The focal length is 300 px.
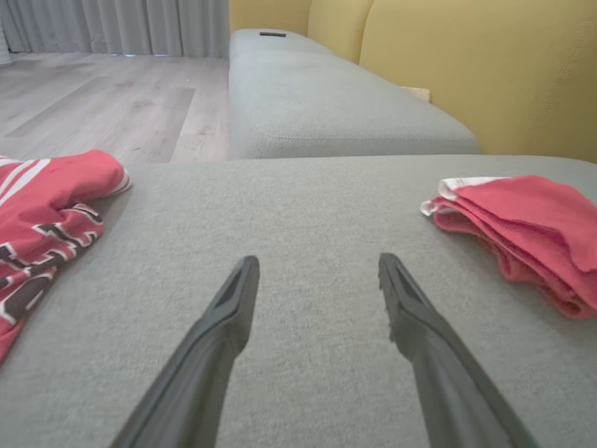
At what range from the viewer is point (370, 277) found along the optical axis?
8.90 inches

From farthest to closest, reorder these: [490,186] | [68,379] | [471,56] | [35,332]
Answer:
[471,56], [490,186], [35,332], [68,379]

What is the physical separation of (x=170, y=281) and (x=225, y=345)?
0.158 m

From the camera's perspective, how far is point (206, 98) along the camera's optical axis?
2.044 meters

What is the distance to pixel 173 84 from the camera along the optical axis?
2276 millimetres

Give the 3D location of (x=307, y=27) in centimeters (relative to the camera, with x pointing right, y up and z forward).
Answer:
(7.8, 164.0, 255.8)

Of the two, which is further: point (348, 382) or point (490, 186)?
point (490, 186)

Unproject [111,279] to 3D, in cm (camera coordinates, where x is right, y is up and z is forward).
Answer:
(-13.0, -3.8, 21.5)

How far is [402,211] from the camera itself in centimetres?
29.9

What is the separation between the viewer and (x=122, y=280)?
214mm

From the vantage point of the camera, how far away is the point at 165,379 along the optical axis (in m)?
0.062

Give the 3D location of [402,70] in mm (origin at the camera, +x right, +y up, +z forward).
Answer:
(396, 586, 1143)

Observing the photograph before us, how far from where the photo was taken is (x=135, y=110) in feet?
5.774

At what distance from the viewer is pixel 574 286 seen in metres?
0.185

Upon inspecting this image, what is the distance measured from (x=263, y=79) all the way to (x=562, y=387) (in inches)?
36.91

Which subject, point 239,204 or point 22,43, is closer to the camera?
point 239,204

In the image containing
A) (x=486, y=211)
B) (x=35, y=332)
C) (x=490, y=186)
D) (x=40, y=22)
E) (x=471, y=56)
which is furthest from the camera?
(x=40, y=22)

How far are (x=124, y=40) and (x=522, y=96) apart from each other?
12.402 ft

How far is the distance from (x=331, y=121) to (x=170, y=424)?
0.650 metres

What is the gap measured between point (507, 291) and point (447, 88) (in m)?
0.854

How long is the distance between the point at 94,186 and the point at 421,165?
375mm

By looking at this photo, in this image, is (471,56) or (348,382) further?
(471,56)

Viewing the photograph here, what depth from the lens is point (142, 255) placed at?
23.5 centimetres
